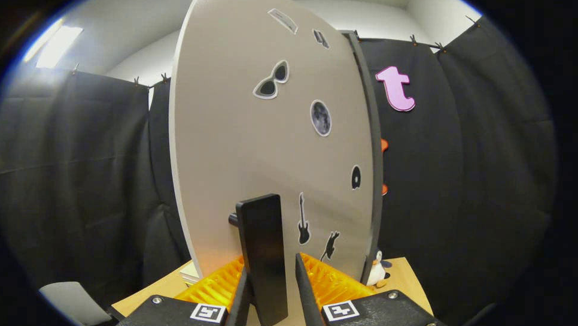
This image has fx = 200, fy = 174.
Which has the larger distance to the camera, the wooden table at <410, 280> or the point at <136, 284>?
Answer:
point at <136, 284>
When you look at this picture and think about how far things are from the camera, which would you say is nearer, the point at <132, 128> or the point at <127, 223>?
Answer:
point at <127, 223>
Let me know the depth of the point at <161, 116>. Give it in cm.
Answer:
119.3
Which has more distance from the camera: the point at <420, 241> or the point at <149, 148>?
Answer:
point at <149, 148>
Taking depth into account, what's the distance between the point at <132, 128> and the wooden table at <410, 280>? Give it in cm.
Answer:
188.7
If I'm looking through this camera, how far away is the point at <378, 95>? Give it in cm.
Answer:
94.7
